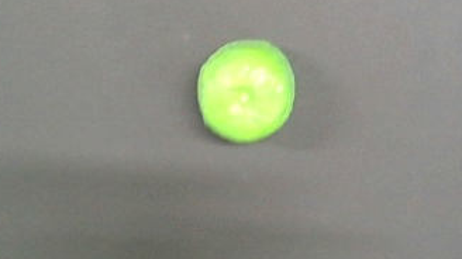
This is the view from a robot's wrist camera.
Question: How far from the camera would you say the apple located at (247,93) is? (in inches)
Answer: 14.5in

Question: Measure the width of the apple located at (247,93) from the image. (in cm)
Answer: 7.0cm

